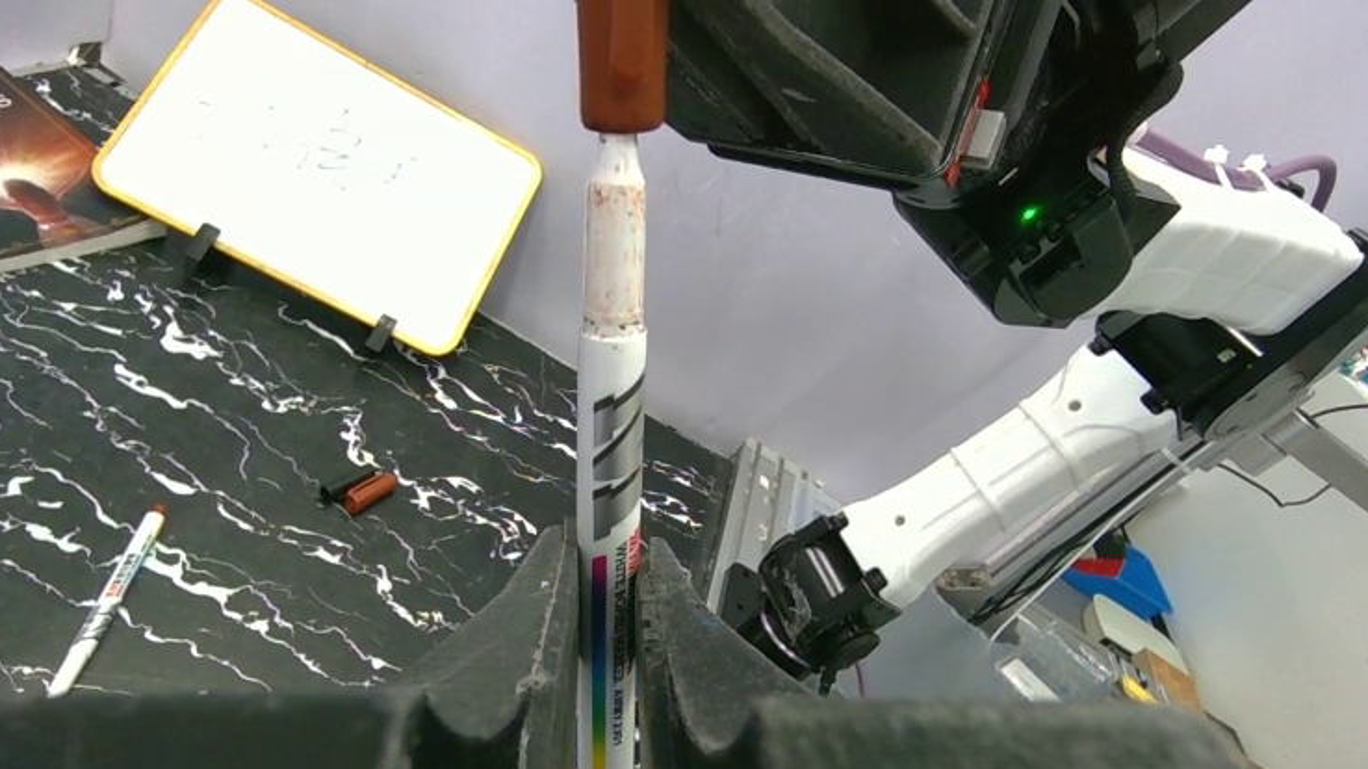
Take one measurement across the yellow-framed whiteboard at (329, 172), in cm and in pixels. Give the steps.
Real size ≈ 30.0 cm
Endpoints: (153, 81), (501, 261)
Apparent size = √((501 − 153)² + (261 − 81)²) = 392 px
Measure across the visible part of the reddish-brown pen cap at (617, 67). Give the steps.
Real size ≈ 1.0 cm
Endpoints: (580, 67), (665, 67)
Apparent size = 665 − 580 = 85 px
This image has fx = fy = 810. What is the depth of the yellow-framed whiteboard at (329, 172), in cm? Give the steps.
Distance from the camera = focal length × real size ÷ apparent size = 810 × 30.0 ÷ 392 = 62.0 cm
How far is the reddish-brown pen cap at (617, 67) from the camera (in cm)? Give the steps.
Distance from the camera = focal length × real size ÷ apparent size = 810 × 1.0 ÷ 85 = 9.5 cm
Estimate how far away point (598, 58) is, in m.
0.096
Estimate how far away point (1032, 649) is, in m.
0.826
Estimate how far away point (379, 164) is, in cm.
66.7
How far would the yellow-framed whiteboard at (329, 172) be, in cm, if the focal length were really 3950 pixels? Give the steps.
Distance from the camera = focal length × real size ÷ apparent size = 3950 × 30.0 ÷ 392 = 302.3 cm
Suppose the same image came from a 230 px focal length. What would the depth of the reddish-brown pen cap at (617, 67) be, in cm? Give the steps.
Distance from the camera = focal length × real size ÷ apparent size = 230 × 1.0 ÷ 85 = 2.7 cm
